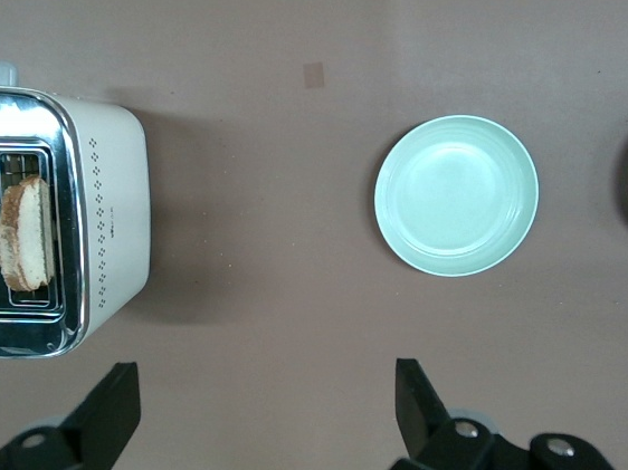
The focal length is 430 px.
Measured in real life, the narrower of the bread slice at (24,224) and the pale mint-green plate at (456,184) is the bread slice.
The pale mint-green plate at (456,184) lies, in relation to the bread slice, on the right side of it in the image.
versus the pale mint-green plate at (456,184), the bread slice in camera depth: closer
